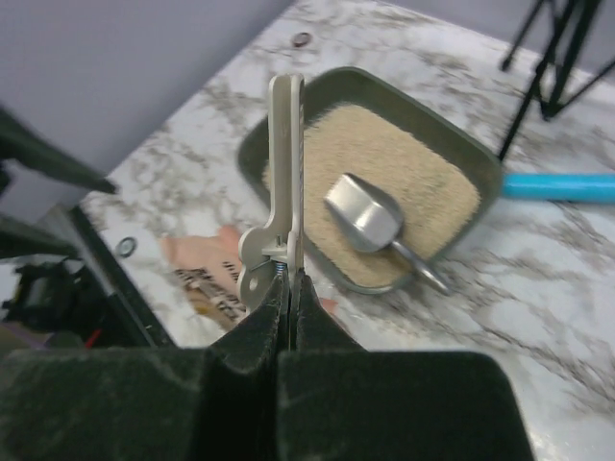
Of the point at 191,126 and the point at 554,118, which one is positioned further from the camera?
the point at 191,126

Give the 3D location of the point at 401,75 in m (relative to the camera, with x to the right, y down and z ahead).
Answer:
(0.158, -0.273, 0.651)

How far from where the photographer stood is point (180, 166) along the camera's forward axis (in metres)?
0.712

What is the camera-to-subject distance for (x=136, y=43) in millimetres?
693

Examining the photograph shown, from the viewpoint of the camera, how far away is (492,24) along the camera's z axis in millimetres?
618

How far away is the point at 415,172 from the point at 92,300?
1.746ft

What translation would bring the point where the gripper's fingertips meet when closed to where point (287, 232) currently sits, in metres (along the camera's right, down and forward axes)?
(-0.003, -0.019, 0.004)

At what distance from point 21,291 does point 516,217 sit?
651 millimetres

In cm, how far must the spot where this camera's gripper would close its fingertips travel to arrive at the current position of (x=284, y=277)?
1.1

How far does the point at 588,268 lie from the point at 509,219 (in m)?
0.103

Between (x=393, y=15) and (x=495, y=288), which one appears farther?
(x=393, y=15)

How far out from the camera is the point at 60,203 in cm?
76.8

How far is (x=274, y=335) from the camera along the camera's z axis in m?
0.087

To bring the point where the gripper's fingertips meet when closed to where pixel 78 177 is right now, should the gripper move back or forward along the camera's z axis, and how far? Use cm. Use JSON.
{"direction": "forward", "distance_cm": 5.9}

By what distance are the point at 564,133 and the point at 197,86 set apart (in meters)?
0.698

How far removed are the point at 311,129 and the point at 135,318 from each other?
16.76 inches

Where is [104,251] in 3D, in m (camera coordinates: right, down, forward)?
(-0.373, 0.034, 0.678)

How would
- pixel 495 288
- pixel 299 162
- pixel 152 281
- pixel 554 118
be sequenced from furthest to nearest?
pixel 152 281, pixel 554 118, pixel 495 288, pixel 299 162

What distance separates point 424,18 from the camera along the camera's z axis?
693 millimetres

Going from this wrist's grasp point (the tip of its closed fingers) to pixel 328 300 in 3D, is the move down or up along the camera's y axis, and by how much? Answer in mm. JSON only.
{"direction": "down", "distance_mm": 73}

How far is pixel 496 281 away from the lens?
46.4 cm

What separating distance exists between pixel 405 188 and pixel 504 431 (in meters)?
0.533

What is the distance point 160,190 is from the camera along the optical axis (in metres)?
0.700

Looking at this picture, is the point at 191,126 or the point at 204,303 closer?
the point at 204,303

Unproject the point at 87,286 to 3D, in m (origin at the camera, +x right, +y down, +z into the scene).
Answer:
(-0.359, 0.088, 0.604)

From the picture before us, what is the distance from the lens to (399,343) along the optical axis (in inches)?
18.38

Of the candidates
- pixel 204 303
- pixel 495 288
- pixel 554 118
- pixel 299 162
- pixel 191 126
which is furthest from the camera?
pixel 191 126
